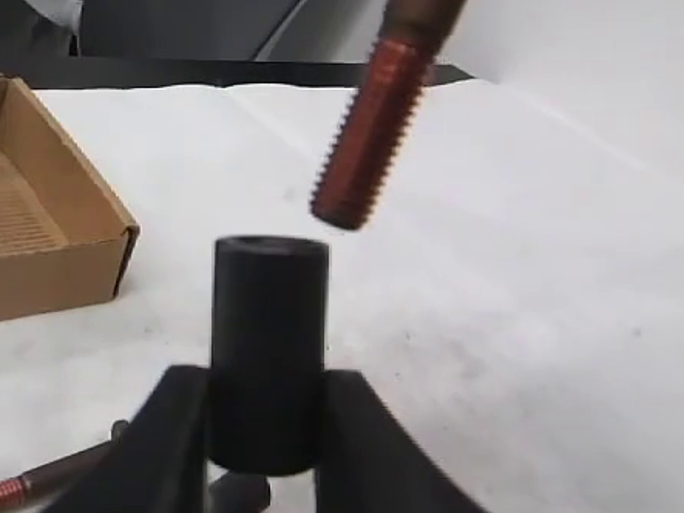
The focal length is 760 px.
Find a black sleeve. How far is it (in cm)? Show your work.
Location: (272, 336)
Endpoints: (261, 474), (272, 237)
Size in the image = sqrt((272 - 261)**2 + (474 - 237)**2) = 237 px
Real size ~ 3.5 cm
Depth = focal length * real size / size in the image = 760 * 3.5 / 237 = 11.2 cm
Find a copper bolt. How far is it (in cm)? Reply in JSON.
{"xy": [388, 90], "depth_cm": 9.9}
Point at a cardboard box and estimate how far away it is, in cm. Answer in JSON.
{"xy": [62, 183], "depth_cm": 38.2}
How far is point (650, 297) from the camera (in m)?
0.51
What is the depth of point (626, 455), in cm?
35.8
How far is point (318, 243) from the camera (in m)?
0.12
